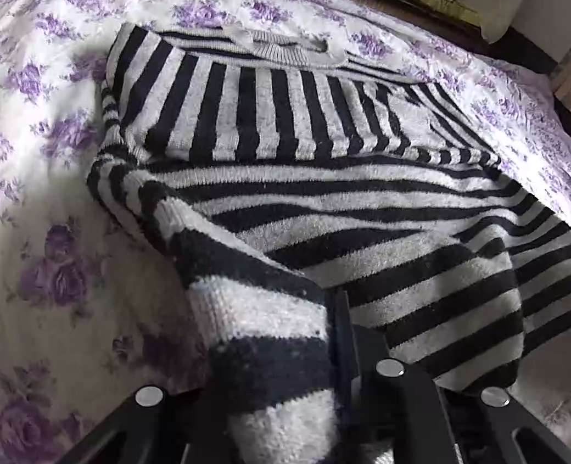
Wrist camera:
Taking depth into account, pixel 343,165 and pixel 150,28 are 28.0 centimetres apart.
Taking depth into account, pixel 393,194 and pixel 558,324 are 17.1 centimetres apart.
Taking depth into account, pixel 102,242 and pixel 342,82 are 26.0 centimetres apart.
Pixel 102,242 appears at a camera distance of 16.1 centimetres.
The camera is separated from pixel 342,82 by 30.7 centimetres.
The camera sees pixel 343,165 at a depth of 24.8 centimetres.
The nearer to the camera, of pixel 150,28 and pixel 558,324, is pixel 558,324.
